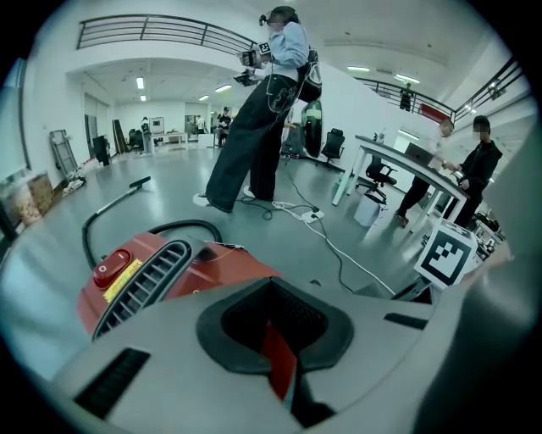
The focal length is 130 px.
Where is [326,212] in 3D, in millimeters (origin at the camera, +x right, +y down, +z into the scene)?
(533, -32, 1157)

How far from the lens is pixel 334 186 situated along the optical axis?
1937 mm

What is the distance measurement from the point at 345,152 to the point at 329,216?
11.187 ft

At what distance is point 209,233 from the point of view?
704 mm

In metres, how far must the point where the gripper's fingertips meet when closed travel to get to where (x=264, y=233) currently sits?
0.688

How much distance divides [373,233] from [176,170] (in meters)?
2.434

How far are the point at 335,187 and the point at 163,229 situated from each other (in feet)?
7.197

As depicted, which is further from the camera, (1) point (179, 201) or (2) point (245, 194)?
(2) point (245, 194)

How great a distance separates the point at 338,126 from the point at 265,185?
3814 mm

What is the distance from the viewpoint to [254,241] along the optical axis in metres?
0.726

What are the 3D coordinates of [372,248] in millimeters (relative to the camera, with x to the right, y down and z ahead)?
(767, 249, 803)

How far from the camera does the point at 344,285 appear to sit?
1.798ft

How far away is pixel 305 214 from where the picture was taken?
3.371 feet

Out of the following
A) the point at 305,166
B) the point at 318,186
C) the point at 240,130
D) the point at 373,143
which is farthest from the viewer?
the point at 305,166

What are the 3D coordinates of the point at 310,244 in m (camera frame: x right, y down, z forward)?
(0.251, 0.179, 0.769)

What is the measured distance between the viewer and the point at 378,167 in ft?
6.305

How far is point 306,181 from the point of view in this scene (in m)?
1.868

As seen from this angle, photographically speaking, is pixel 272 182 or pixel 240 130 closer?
pixel 240 130

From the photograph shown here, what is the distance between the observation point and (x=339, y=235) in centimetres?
88.8

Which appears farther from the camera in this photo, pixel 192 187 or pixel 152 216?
pixel 192 187

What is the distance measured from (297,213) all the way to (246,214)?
1.368 ft

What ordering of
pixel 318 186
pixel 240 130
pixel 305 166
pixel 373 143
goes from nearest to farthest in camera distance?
pixel 240 130 < pixel 373 143 < pixel 318 186 < pixel 305 166

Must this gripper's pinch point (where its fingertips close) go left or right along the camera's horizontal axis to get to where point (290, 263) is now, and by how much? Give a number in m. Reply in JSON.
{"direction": "right", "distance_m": 0.095}

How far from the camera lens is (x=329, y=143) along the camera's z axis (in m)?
3.285

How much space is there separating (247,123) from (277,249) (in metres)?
0.737

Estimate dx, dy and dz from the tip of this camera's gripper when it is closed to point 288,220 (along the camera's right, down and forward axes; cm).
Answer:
(12.8, -1.6, 83.3)

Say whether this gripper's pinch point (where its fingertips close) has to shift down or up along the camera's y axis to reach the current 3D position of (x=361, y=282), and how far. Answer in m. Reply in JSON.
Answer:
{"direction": "down", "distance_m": 0.307}
